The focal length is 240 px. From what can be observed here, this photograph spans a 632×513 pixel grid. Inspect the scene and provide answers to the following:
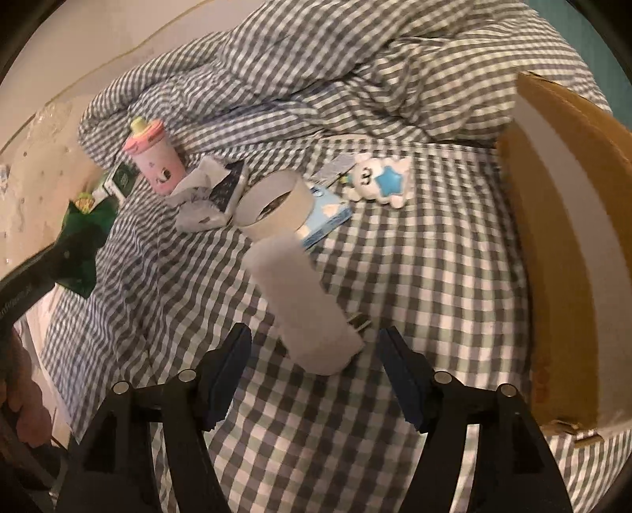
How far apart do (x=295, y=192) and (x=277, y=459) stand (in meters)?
0.211

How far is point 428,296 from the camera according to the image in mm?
175

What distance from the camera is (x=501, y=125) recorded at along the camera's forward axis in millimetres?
208

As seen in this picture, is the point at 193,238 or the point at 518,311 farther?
the point at 193,238

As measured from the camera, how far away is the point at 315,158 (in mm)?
314

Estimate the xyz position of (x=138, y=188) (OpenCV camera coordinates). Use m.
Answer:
(-0.397, -0.171, 0.422)

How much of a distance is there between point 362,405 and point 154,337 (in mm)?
211

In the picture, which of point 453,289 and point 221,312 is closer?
point 453,289

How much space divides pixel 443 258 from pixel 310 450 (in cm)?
18.3

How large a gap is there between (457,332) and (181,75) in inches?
25.19

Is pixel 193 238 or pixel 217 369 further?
pixel 193 238

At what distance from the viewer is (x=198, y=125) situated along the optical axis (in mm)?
383

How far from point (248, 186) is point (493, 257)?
0.302m

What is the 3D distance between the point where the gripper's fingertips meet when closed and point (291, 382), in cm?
6.1

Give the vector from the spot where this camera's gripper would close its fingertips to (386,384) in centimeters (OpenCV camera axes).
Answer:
(4.7, 4.5, 1.8)

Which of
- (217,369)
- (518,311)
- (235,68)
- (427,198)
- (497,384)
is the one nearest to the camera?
(217,369)

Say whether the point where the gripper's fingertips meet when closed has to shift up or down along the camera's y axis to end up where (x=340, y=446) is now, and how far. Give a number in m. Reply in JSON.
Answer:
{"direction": "down", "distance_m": 0.084}

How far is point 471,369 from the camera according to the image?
137 millimetres

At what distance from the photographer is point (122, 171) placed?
0.424 m

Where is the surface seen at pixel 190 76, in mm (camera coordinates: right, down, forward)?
(-247, -370, 322)

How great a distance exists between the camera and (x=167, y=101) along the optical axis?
1.159ft

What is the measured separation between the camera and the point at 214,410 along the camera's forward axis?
0.209 feet

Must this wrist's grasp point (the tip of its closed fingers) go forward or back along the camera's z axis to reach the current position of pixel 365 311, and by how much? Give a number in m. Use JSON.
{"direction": "forward", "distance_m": 0.052}

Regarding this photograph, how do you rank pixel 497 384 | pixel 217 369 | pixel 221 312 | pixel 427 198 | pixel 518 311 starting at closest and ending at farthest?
pixel 217 369 → pixel 497 384 → pixel 518 311 → pixel 221 312 → pixel 427 198

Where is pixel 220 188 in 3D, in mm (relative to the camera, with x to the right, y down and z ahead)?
(-121, -96, 281)

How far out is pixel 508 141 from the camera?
163 millimetres

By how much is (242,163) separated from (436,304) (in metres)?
0.302
